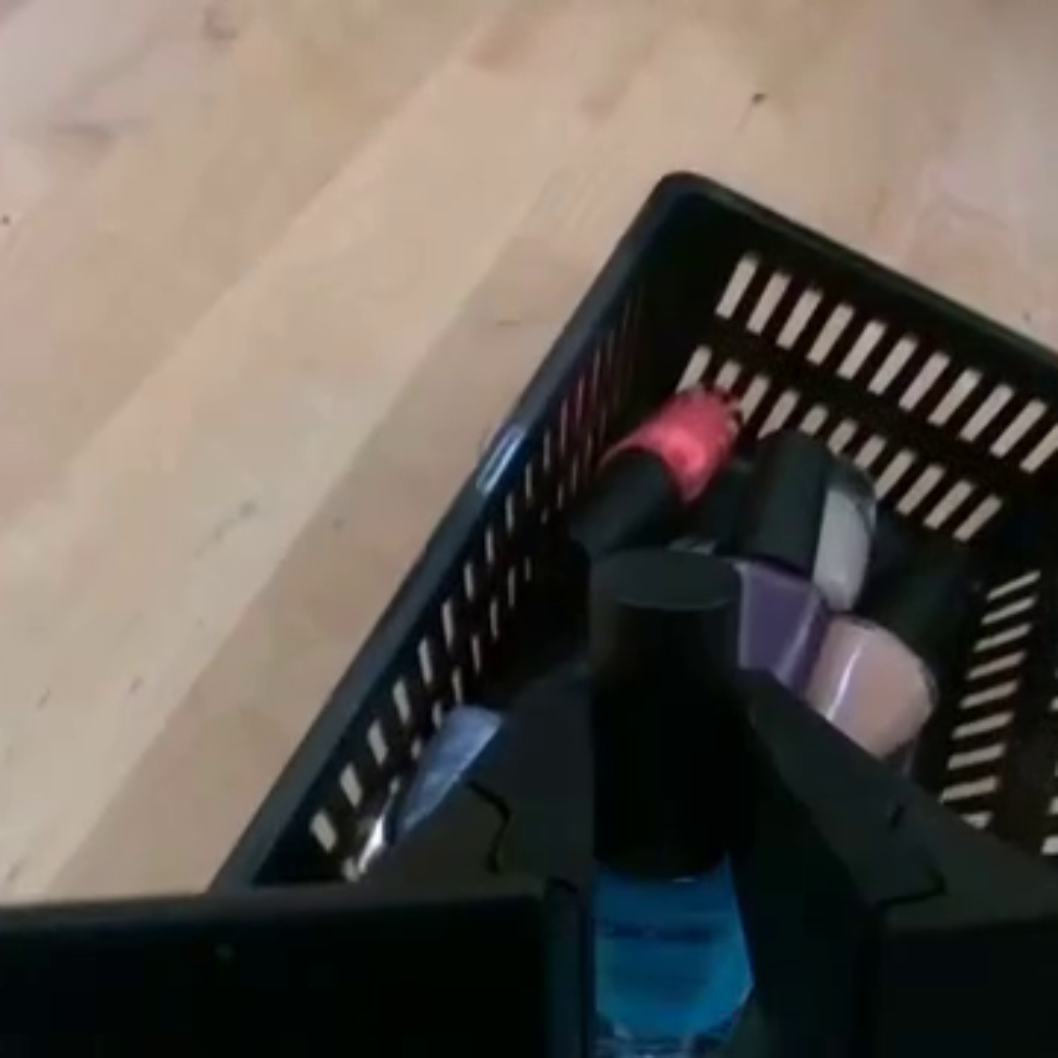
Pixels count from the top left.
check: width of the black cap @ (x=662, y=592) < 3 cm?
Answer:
yes
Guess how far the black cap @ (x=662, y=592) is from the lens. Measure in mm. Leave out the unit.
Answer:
91
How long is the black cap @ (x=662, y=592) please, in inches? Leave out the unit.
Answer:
1.2
